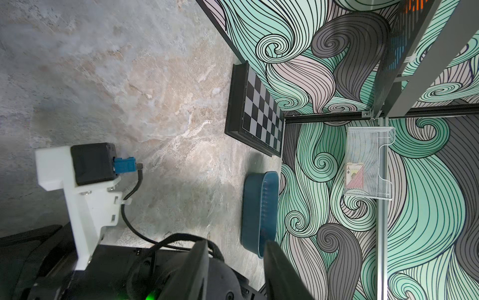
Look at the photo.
**Robot, how far forward along the approach axis is the dark teal storage box at x=262, y=184 from your fingertips? Round it. Write numbers in words.**
thirty-three centimetres

**Based on this wrist cam shot, is the dark teal storage box at x=262, y=184 left of where the TCP is now? Yes or no?**
no

